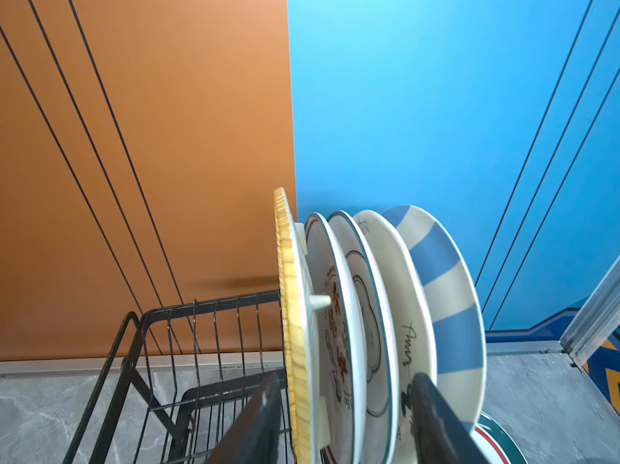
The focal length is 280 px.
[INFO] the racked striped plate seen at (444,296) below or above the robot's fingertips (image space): above
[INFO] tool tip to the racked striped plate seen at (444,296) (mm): 127
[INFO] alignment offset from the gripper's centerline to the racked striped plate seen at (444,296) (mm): 72 right / 44 down
